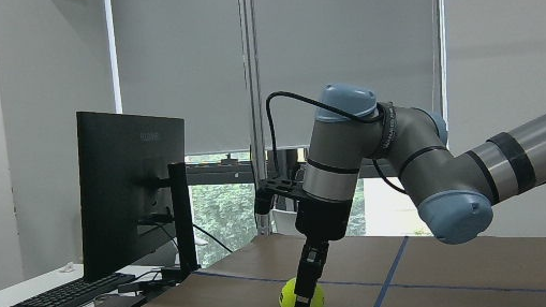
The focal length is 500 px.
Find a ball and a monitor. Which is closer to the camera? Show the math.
Ball: pixel (289, 296), depth ~ 74.0 cm
Monitor: pixel (133, 180), depth ~ 107.2 cm
Compare the depths: 74.0 < 107.2
Closer to the camera: ball
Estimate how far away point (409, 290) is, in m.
0.857
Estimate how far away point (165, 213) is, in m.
1.226
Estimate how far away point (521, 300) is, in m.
0.781
